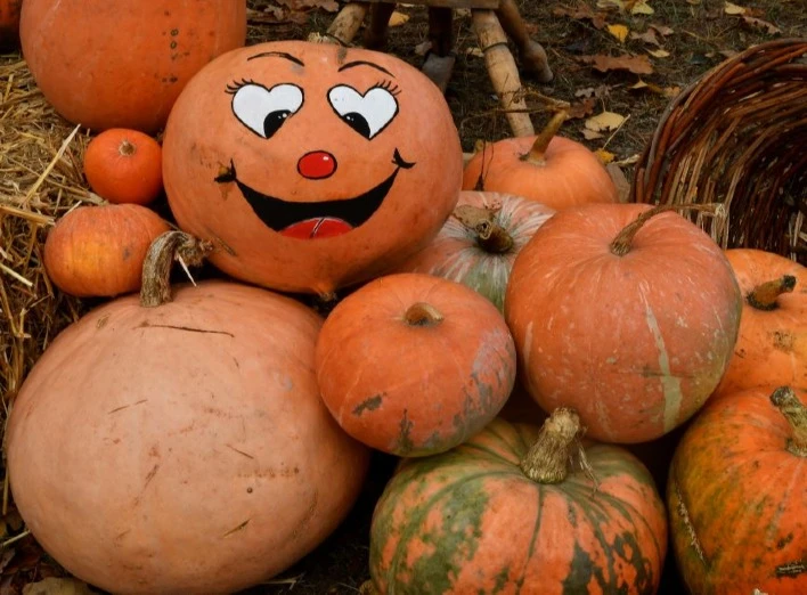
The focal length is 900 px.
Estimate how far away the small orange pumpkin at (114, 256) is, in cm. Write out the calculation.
Edge pixels: (50, 228), (170, 228)
Physical size ~ 25.0 cm
Size in the image = 170 - 50 = 120 px
Distance from the camera = focal length * physical size / size in the image = 900 * 25.0 / 120 = 187.5 cm
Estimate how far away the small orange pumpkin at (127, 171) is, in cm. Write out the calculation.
Edge pixels: (83, 166), (161, 166)
Physical size ~ 17.8 cm
Size in the image = 161 - 83 = 78 px
Distance from the camera = focal length * physical size / size in the image = 900 * 17.8 / 78 = 205.4 cm
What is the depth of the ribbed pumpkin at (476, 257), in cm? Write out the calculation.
Edge pixels: (399, 269), (553, 210)
Physical size ~ 38.0 cm
Size in the image = sqrt((553 - 399)**2 + (269 - 210)**2) = 165 px
Distance from the camera = focal length * physical size / size in the image = 900 * 38.0 / 165 = 207.3 cm
